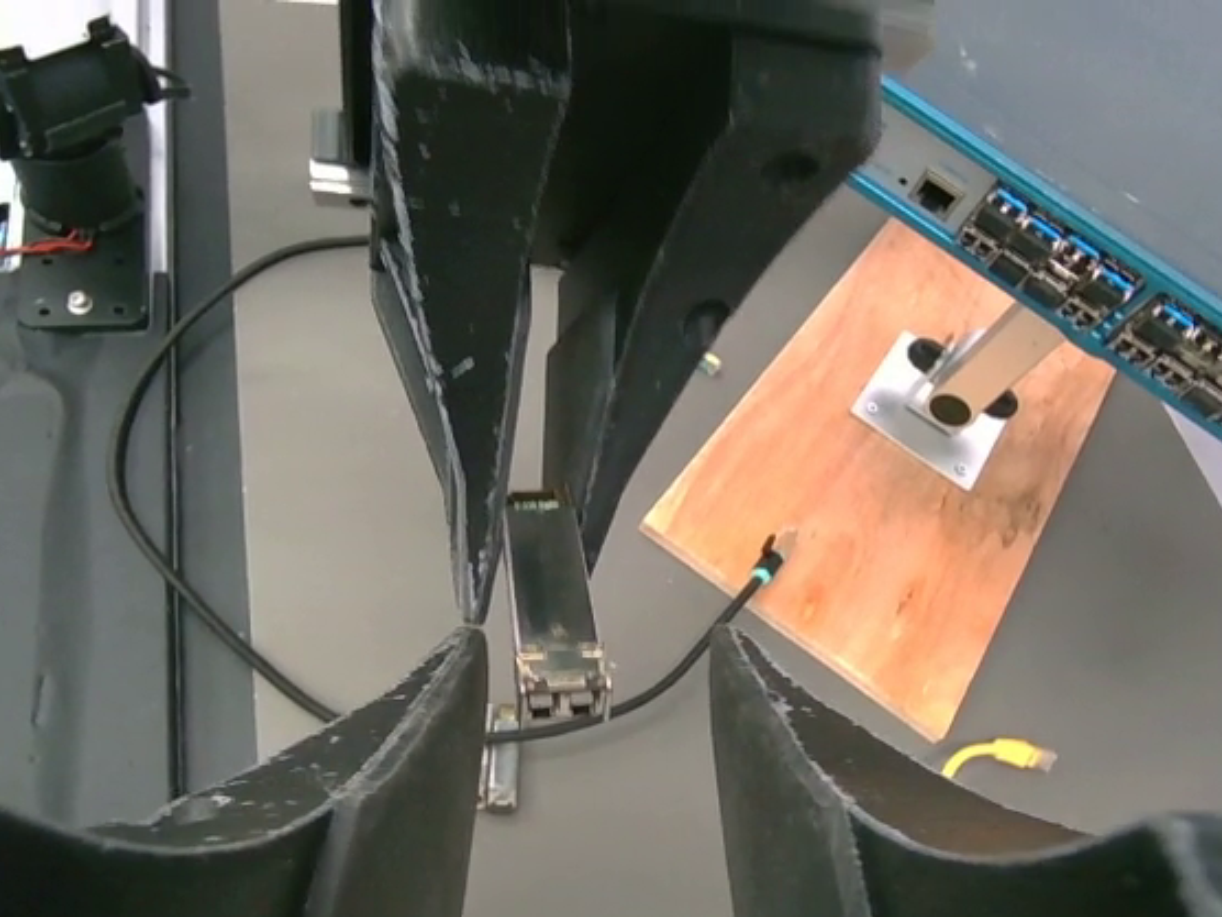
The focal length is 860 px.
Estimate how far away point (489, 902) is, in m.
0.426
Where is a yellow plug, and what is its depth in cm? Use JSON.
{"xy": [1003, 750], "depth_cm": 50.9}
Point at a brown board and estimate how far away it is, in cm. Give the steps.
Position in the image: (904, 487)
Endpoints: (768, 370), (1026, 560)
Size in pixels = √((1026 - 768)² + (560 - 370)²) = 320 px
True size ≈ 21.9 cm
Distance = focal length × true size / size in pixels = 860 × 21.9 / 320 = 58.9 cm
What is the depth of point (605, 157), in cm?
13.7
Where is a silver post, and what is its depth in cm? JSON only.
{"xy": [972, 388], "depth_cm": 53.4}
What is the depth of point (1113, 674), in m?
0.564
